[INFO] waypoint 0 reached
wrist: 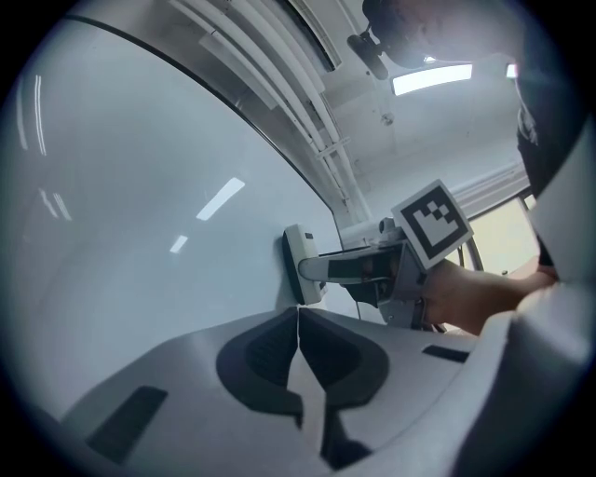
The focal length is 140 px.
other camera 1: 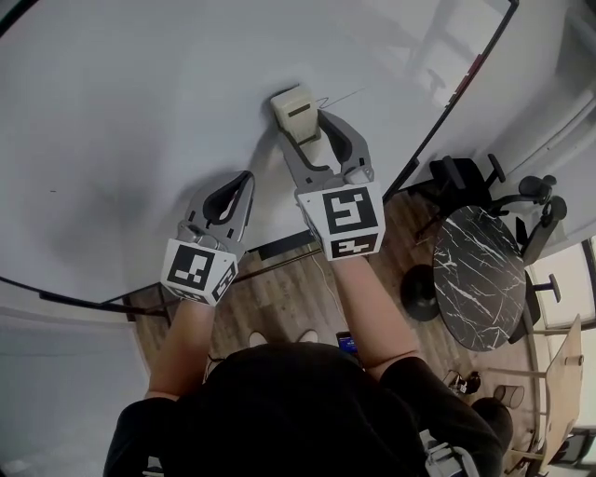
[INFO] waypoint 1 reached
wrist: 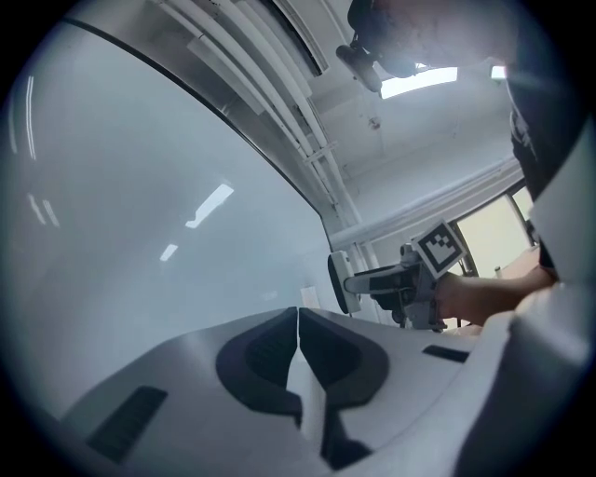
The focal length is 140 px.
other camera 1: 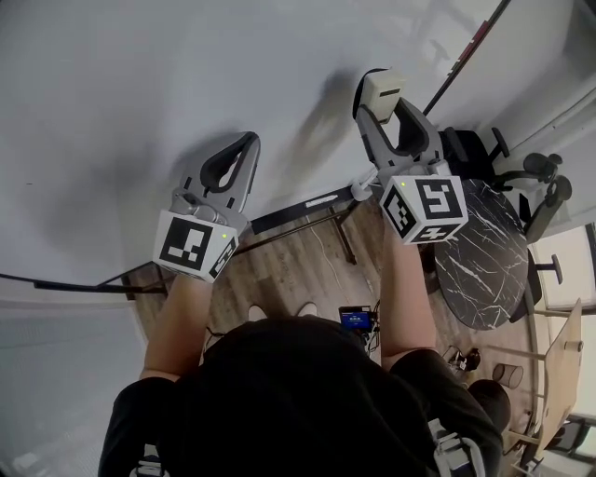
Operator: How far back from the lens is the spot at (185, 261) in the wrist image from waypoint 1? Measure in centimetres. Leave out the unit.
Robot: 9.5
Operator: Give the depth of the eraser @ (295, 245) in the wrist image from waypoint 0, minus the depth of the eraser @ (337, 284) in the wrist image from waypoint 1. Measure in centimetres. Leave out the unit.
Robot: -5.4
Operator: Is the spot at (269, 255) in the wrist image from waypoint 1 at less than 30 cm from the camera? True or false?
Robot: True.
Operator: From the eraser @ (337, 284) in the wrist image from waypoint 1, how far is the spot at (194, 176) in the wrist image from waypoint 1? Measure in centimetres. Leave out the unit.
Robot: 26.2
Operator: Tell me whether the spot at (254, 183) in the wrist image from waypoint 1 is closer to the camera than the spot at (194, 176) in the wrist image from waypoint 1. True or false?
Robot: False.
